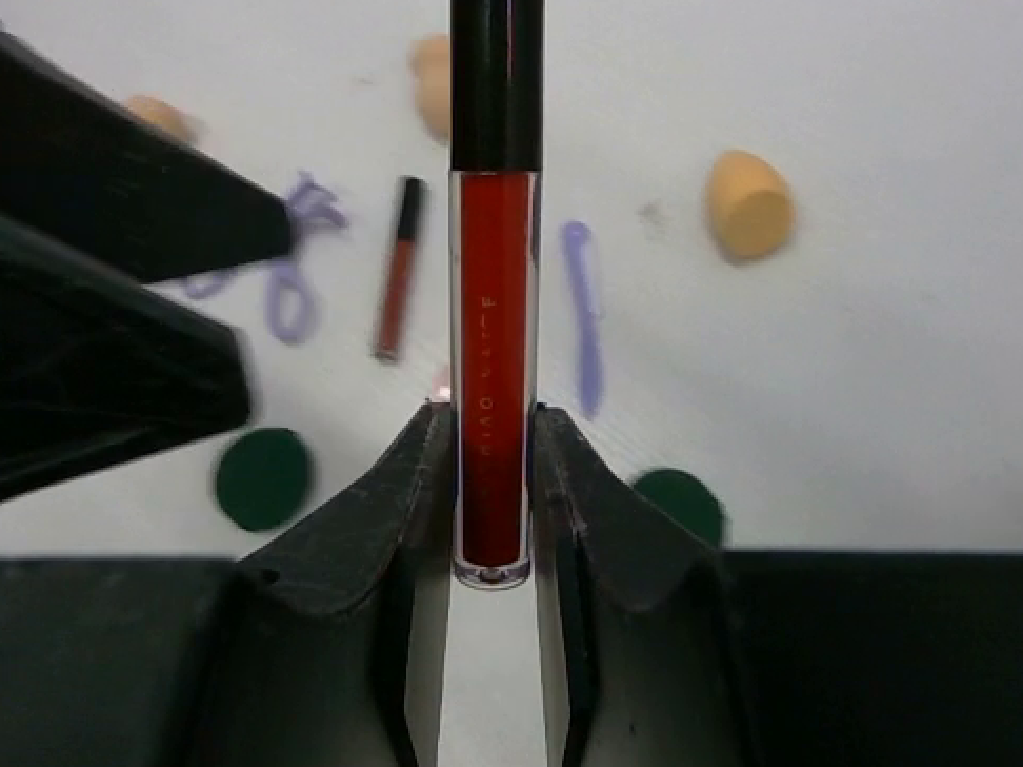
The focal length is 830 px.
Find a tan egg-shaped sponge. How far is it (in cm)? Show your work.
Pixel: (748, 199)
Edge pixels: (750, 154), (750, 258)
Apparent size = 258 - 154 = 104 px
Physical size ≈ 5.1 cm
Distance from the camera = focal length * physical size / apparent size = 830 * 5.1 / 104 = 40.7 cm
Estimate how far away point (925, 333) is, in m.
0.40
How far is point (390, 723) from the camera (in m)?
0.07
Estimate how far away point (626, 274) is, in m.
0.43
